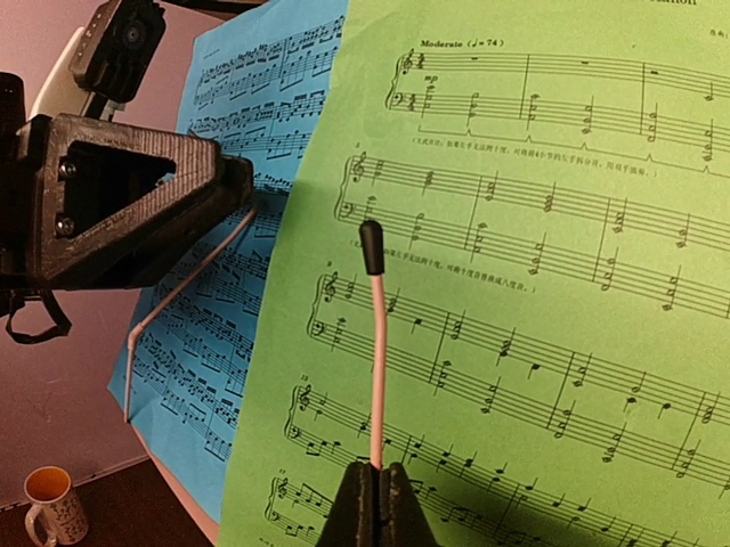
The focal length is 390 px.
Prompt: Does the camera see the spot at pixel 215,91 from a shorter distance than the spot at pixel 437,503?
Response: No.

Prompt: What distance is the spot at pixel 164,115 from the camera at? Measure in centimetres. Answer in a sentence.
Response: From the lens, the spot at pixel 164,115 is about 63.5 cm away.

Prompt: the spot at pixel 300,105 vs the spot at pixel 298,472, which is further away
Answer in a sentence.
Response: Of the spot at pixel 300,105 and the spot at pixel 298,472, the one with the larger depth is the spot at pixel 300,105.

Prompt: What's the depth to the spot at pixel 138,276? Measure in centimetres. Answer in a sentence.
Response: Relative to the camera, the spot at pixel 138,276 sits at a depth of 14.2 cm.

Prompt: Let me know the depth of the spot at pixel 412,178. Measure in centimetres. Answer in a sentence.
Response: The camera is separated from the spot at pixel 412,178 by 12.2 cm.

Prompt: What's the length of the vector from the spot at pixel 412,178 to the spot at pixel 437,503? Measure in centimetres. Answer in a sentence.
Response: Going straight from the spot at pixel 412,178 to the spot at pixel 437,503 covers 10.6 cm.

